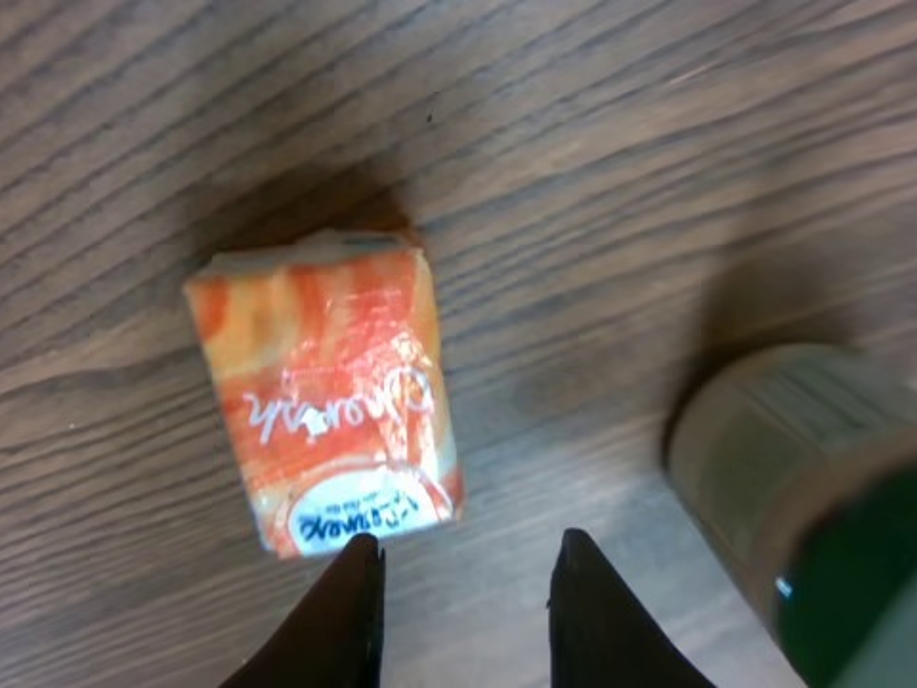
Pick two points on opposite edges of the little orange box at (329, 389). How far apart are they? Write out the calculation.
Real span ≈ 5.0 cm
Edge pixels: (227, 416), (439, 362)
Span in pixels = √((439 − 227)² + (416 − 362)²) = 219 px
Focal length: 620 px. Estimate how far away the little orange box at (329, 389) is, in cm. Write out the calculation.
Distance from the camera = focal length × real span / span in pixels = 620 × 5.0 / 219 = 14.2 cm
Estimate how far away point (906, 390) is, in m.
0.15
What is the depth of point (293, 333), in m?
0.13
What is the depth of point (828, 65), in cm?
14.8
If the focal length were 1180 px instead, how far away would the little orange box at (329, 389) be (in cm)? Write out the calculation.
Distance from the camera = focal length × real span / span in pixels = 1180 × 5.0 / 219 = 26.9 cm
